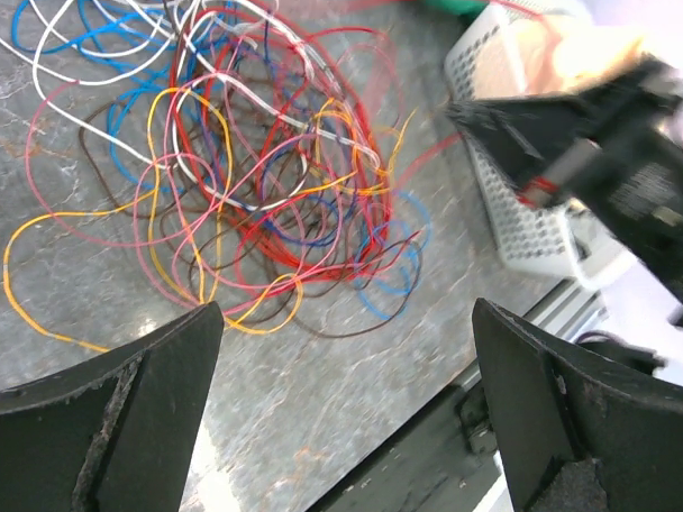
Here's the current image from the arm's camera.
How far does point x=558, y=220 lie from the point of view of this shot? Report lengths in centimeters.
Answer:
44.4 centimeters
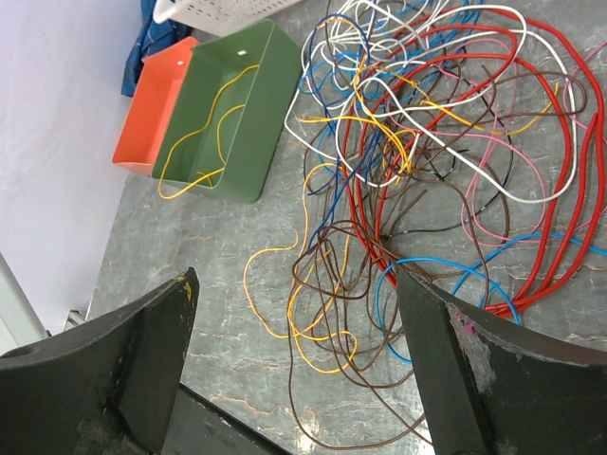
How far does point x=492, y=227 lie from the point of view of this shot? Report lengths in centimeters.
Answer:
25.7 centimeters
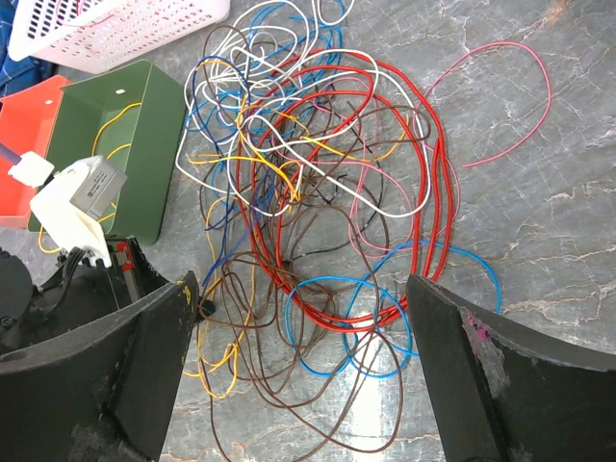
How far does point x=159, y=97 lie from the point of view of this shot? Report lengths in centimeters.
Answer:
41.7 centimeters
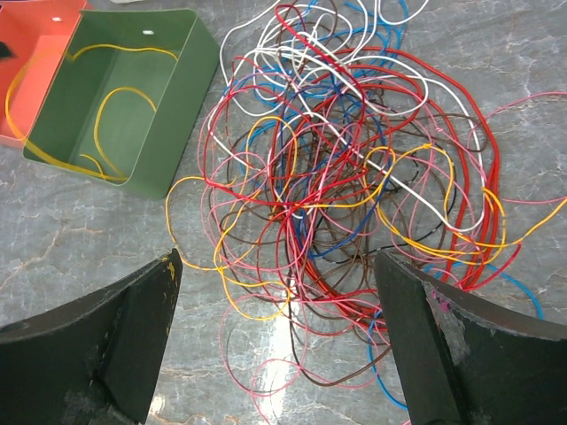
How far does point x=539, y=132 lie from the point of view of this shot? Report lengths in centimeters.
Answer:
27.6 centimeters
